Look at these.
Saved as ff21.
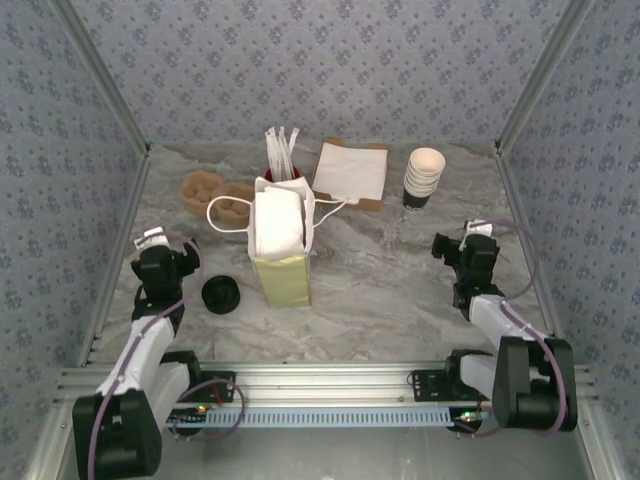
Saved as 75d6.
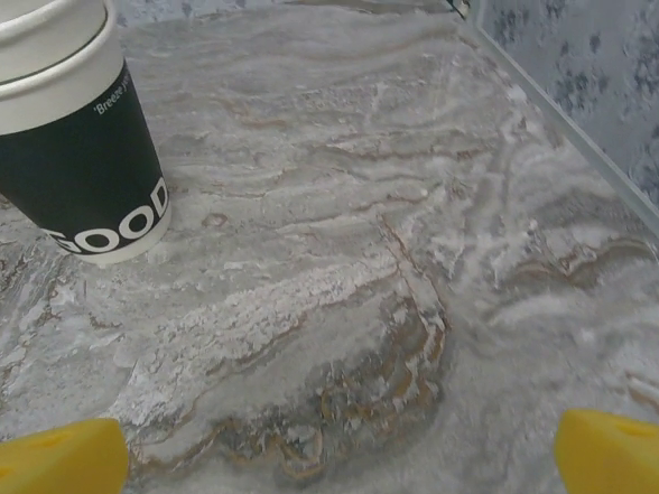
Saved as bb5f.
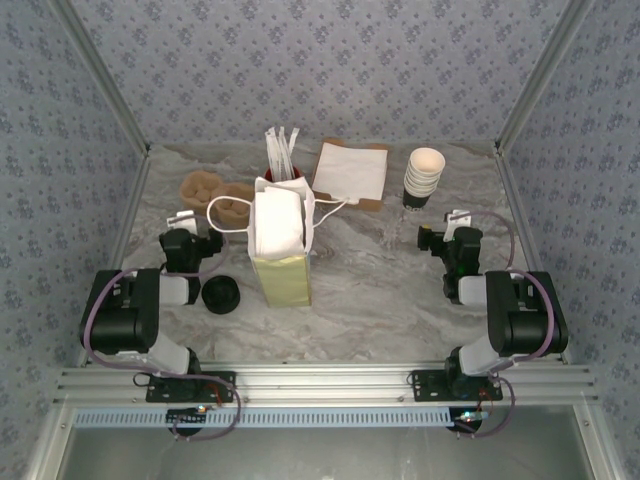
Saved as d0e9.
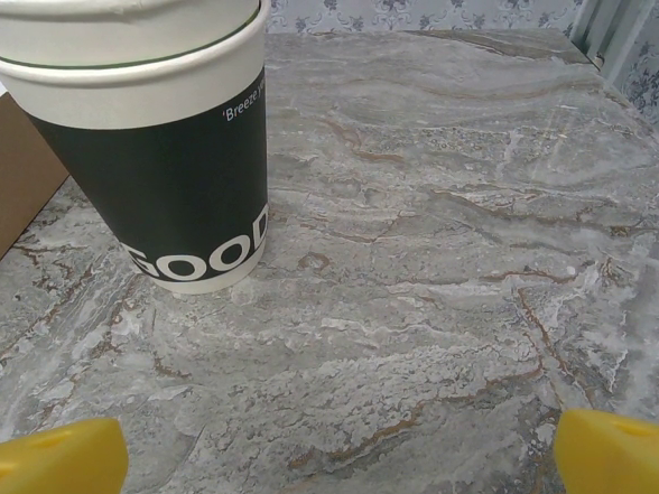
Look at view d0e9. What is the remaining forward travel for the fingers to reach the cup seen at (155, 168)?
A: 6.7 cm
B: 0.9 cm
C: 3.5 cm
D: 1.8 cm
A
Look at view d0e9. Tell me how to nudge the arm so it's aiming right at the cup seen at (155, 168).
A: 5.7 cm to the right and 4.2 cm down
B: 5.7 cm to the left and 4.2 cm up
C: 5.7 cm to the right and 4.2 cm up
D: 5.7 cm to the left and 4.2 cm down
B
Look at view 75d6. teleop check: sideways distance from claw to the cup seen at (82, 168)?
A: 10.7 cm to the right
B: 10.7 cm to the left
B
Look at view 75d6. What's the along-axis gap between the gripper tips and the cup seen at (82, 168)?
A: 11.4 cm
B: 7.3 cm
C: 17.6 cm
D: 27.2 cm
A
